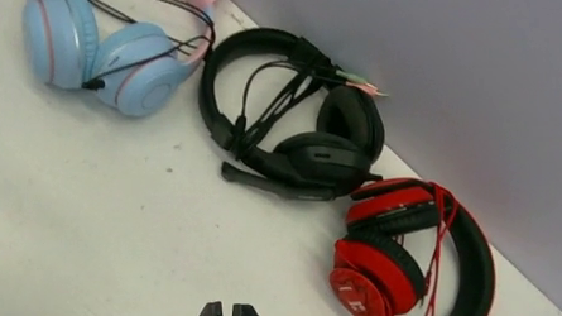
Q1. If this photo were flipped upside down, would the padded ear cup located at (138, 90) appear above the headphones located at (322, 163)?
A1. no

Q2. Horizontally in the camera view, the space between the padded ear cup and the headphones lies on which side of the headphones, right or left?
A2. left

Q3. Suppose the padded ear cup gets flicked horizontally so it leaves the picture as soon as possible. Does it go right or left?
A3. left

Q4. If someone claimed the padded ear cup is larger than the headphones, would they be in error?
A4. yes

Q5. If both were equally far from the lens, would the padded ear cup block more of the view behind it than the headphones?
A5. no

